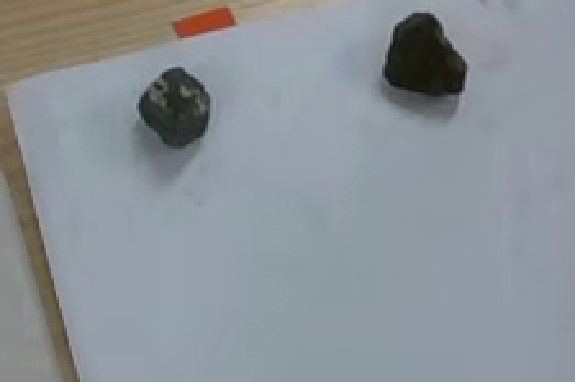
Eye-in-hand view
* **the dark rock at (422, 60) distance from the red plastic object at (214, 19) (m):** 0.071
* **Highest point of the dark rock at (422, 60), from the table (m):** 0.022
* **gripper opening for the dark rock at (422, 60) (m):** 0.023
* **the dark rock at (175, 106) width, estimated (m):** 0.022
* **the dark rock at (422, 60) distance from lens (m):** 0.319
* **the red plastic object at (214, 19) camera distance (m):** 0.337
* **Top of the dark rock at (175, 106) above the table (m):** 0.022
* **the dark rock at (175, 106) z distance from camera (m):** 0.297
